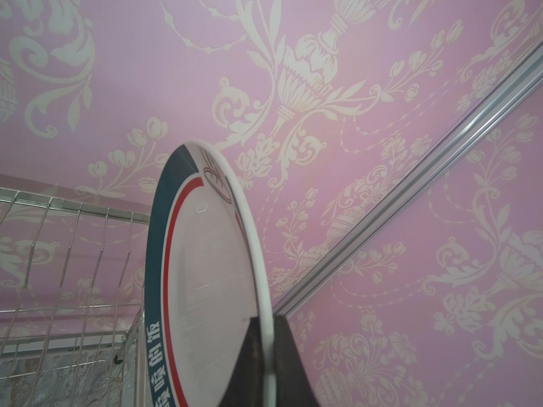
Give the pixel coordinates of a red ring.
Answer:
(207,264)

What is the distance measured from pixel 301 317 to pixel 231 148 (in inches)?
19.97

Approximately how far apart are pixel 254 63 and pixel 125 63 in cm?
12.5

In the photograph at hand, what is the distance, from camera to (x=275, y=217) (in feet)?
1.375

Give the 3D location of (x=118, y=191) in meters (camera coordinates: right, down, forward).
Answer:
(-0.193, -0.014, 0.284)

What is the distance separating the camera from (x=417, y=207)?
0.471 metres

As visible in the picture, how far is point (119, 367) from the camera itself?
1.384 feet

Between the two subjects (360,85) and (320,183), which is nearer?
(360,85)

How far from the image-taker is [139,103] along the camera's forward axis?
23.1 centimetres

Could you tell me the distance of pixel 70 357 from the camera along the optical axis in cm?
39.2

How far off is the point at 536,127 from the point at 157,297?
1.913ft

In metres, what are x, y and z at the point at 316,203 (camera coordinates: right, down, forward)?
(0.083, -0.001, 0.431)

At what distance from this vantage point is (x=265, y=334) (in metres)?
0.078

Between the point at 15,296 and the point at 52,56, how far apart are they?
336 millimetres

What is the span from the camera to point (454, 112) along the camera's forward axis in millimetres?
396

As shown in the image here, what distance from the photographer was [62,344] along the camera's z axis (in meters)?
0.396

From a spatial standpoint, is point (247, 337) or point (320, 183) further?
point (320, 183)

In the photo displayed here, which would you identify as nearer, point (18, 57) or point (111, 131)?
point (18, 57)
